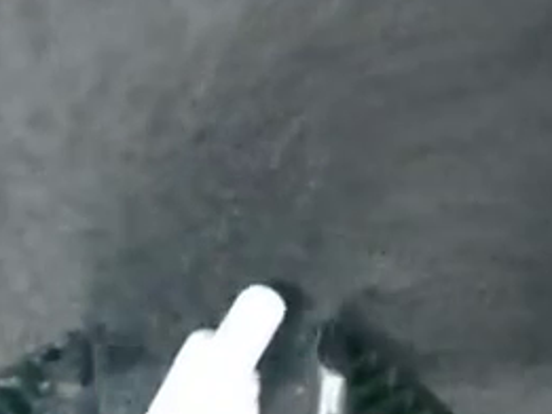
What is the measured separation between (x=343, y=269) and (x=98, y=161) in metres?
0.031

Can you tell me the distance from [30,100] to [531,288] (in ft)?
0.201

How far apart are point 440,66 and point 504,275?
2.8 cm

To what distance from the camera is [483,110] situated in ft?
0.331

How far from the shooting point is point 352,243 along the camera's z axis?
0.364ft

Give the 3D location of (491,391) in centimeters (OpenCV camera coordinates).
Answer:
(2.8, 2.4, 12.4)

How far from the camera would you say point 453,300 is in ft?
0.379

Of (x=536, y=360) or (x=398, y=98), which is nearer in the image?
(x=398, y=98)

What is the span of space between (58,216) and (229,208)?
20 mm

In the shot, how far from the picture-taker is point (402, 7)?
95 millimetres

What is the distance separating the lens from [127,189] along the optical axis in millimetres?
107

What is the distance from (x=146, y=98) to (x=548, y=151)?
0.043 metres

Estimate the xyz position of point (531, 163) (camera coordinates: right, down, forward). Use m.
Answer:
(0.027, -0.005, 0.104)

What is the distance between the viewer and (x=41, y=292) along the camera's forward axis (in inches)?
4.58

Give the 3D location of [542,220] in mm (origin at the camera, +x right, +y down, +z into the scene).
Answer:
(29, 2, 108)

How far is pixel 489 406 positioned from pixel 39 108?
69 mm

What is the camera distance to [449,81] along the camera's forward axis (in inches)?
3.89

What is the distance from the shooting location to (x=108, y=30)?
9.6 cm

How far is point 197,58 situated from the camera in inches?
3.85
